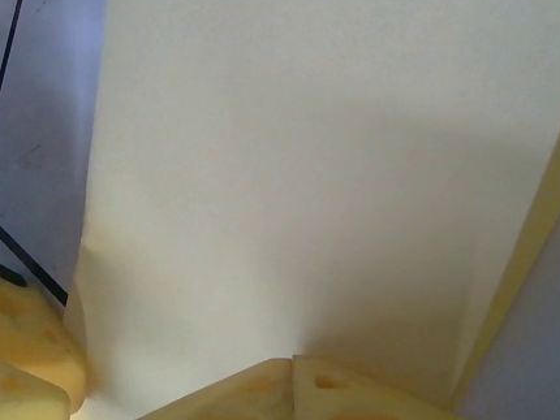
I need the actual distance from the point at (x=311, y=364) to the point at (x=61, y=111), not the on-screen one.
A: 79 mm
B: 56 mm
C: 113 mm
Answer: C
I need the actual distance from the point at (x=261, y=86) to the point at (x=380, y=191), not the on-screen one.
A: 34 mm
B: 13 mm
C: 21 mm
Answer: A
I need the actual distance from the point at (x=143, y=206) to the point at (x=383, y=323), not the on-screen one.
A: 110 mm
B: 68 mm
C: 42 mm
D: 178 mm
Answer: B
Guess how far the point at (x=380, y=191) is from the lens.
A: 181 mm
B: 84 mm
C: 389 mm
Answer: B
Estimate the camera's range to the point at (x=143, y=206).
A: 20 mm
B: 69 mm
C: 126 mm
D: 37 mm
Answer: C
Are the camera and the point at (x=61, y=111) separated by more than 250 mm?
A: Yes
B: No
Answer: B
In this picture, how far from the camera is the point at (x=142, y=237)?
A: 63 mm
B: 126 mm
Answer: B
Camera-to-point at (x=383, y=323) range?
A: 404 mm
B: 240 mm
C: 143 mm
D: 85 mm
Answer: D
